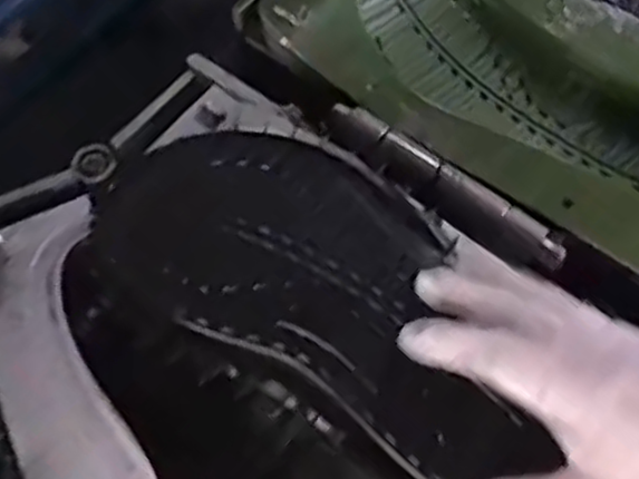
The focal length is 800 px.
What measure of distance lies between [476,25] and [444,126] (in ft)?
0.36

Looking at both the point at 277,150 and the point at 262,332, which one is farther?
the point at 277,150

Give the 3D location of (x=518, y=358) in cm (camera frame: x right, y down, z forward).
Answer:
(8.5, 5.1, 33.6)

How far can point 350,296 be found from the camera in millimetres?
395

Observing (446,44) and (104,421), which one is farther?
(446,44)

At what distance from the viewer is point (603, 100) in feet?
1.68

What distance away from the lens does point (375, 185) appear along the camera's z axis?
0.43 meters

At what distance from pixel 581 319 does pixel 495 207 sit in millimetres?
98

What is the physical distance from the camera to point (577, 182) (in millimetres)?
458

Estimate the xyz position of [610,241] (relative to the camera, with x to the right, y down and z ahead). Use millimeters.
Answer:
(164, 1, 438)

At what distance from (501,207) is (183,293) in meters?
0.18

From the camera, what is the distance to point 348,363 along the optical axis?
1.256 feet

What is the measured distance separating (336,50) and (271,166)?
0.11 m

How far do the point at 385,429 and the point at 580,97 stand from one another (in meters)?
0.28

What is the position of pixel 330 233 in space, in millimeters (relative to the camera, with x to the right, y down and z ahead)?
(6, -3, 413)

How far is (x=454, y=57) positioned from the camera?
0.54 metres

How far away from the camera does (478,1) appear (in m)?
0.54

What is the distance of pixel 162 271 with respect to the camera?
1.361 ft

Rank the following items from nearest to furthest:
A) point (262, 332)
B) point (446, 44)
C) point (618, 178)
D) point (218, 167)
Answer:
point (262, 332)
point (218, 167)
point (618, 178)
point (446, 44)

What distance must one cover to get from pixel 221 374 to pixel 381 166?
0.496 feet

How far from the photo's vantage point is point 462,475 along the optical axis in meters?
0.36

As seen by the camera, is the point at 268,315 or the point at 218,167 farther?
the point at 218,167

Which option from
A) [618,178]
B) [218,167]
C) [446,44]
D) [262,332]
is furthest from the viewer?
[446,44]
